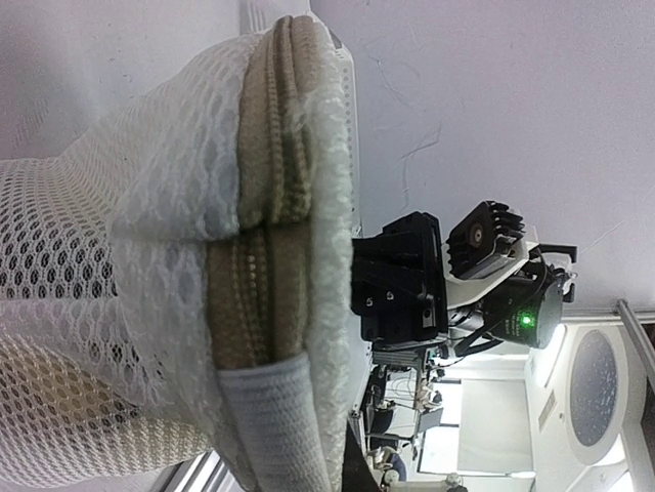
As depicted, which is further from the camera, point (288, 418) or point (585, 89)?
point (585, 89)

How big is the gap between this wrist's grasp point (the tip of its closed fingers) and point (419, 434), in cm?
315.4

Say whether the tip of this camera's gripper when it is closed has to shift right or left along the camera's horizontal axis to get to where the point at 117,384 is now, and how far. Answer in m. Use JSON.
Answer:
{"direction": "left", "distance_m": 0.052}

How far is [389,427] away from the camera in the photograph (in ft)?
10.114

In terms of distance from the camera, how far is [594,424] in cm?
235.9

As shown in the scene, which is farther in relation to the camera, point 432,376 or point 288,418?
point 432,376

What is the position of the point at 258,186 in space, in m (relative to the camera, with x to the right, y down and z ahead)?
(-0.010, -0.009, 0.056)

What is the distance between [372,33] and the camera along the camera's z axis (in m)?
0.600

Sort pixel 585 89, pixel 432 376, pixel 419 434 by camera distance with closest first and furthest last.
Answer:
pixel 585 89 → pixel 419 434 → pixel 432 376

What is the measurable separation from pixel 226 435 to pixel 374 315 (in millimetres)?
211

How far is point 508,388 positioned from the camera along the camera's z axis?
4198 mm

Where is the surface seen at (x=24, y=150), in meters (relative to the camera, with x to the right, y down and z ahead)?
(-0.176, -0.054, 0.152)

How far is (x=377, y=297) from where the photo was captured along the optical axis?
0.251m

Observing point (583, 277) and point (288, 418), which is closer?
point (288, 418)

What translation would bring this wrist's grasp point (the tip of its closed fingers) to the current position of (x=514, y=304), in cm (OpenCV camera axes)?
(15.5, -0.2, 15.1)

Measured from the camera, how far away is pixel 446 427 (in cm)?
406.9

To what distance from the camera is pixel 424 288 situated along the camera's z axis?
23.2cm

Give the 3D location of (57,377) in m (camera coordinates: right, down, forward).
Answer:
(-0.071, 0.037, 0.072)

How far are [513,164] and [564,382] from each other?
149.35 inches

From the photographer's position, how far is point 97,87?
0.653ft

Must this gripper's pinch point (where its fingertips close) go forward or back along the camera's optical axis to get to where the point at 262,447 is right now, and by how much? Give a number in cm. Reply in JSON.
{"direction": "back", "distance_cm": 3.5}

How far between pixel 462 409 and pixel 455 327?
4.920m

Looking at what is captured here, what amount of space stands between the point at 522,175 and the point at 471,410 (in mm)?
4651

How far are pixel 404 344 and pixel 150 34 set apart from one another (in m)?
0.333

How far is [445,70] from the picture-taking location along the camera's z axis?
23.42 inches

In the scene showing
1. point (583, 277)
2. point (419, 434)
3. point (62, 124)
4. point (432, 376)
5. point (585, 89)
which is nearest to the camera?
point (62, 124)

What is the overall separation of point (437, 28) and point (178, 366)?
2.311ft
